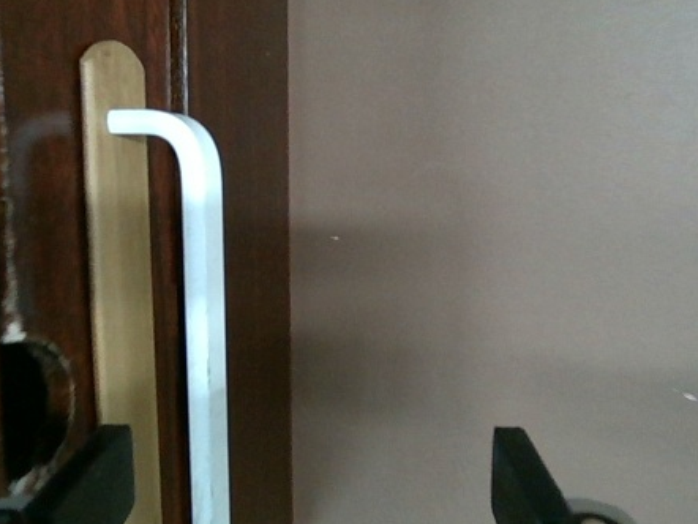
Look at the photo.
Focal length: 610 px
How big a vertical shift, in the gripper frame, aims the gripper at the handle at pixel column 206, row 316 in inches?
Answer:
1.3 inches up
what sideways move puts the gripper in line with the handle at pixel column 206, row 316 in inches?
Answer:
1.3 inches to the left
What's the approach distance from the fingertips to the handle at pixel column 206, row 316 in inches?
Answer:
0.9 inches
